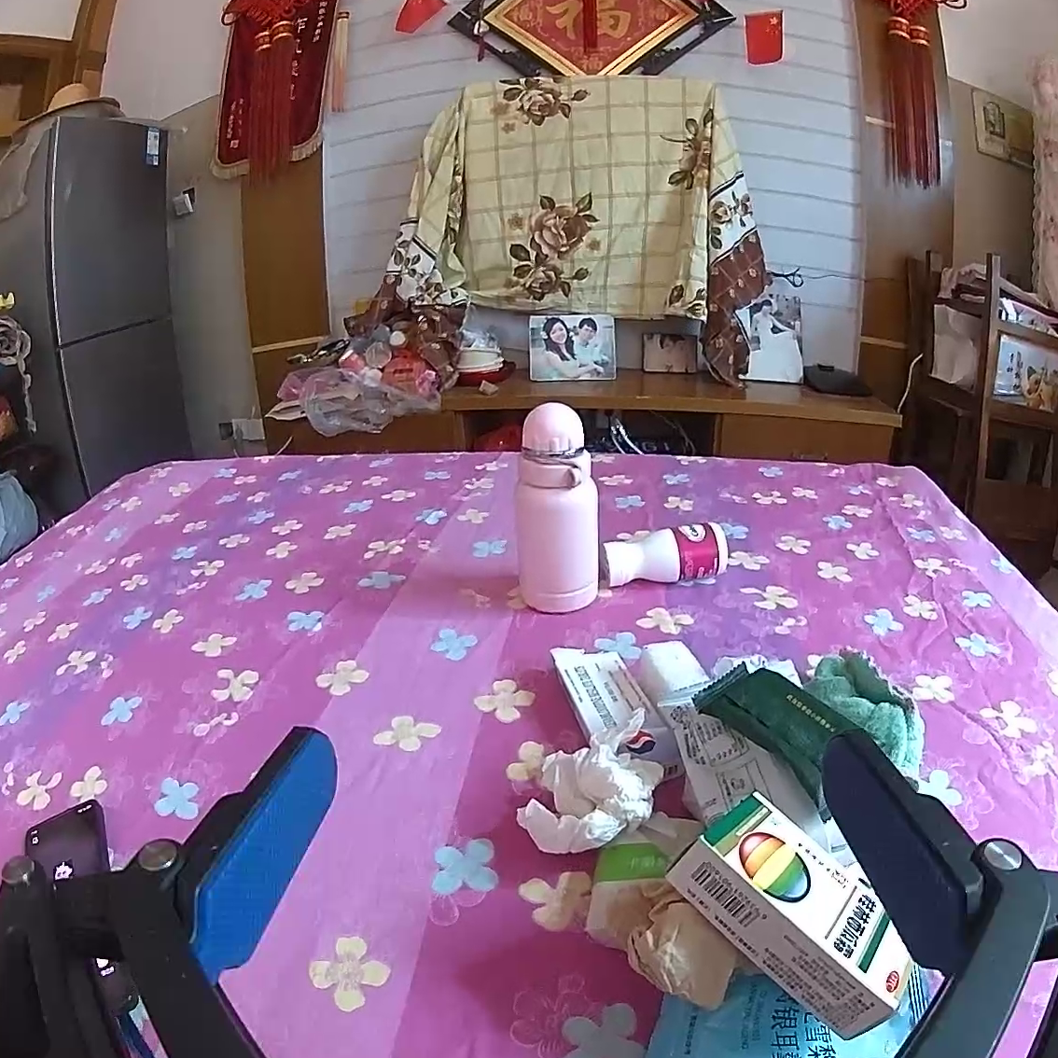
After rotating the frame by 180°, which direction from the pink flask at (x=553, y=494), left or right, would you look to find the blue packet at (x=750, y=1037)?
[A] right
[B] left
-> [B] left
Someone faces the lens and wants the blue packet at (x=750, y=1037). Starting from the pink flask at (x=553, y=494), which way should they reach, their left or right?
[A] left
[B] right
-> [A] left
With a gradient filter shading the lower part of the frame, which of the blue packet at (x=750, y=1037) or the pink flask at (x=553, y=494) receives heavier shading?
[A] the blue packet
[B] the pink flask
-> [A] the blue packet
